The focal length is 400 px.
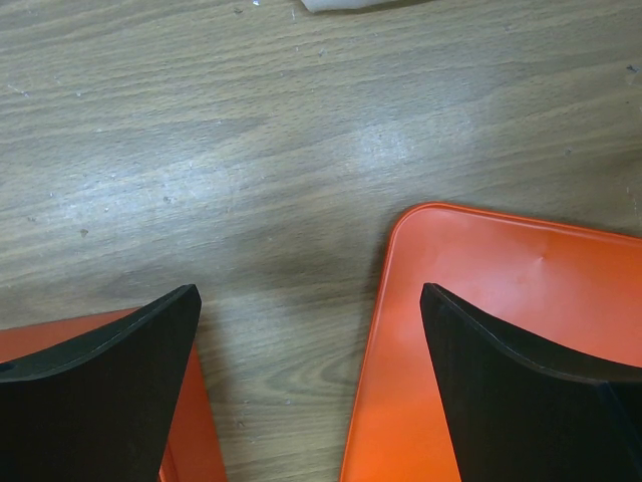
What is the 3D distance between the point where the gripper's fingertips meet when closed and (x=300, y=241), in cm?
5.5

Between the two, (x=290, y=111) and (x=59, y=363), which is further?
(x=290, y=111)

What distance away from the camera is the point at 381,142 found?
194mm

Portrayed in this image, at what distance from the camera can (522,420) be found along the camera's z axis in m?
0.07

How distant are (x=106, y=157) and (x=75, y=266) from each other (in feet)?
0.19

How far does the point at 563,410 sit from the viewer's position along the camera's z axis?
6.1cm

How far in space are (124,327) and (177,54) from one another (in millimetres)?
141

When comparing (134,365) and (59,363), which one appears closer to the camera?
(59,363)

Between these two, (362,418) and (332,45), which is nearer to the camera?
(332,45)

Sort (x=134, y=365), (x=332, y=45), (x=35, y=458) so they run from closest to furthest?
(x=35, y=458) < (x=134, y=365) < (x=332, y=45)

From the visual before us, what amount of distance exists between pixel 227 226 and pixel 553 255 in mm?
168

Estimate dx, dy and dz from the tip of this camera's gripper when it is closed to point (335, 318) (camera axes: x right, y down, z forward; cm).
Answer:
(1.2, 2.0, 5.7)

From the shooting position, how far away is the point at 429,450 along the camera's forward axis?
218 millimetres

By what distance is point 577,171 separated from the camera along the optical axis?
0.650 feet

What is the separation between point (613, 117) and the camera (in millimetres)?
195

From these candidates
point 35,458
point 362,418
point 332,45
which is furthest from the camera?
point 362,418

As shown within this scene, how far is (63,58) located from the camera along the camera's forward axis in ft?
0.61

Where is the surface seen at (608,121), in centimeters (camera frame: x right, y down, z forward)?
(14.3, -6.1, 19.5)

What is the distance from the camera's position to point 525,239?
0.20 meters

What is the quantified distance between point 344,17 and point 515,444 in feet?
0.60

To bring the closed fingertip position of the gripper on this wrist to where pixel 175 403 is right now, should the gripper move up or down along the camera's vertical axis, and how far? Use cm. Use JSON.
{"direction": "down", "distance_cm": 3.1}

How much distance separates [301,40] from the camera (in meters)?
0.19

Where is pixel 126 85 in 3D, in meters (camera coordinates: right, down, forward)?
(-0.095, -0.075, 0.187)

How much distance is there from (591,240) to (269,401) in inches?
7.44

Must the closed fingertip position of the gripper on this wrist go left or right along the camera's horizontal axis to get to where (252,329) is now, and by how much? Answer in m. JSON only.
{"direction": "left", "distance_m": 0.031}

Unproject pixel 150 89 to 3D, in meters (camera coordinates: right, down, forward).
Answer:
(-0.083, -0.074, 0.188)

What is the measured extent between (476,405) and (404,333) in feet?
0.37
